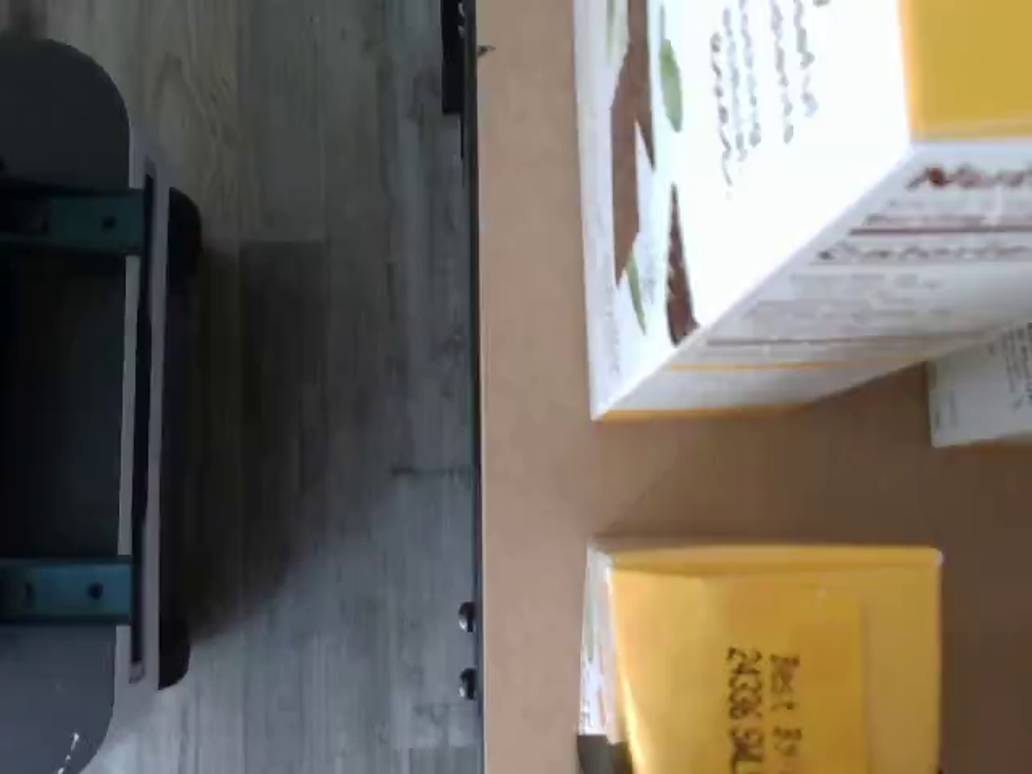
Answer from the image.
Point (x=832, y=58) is 7.4 inches above the table.
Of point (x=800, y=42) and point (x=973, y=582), point (x=800, y=42) is higher.
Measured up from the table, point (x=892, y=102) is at 7.7 inches.
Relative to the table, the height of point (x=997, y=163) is 7.6 inches.
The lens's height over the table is 10.4 inches.
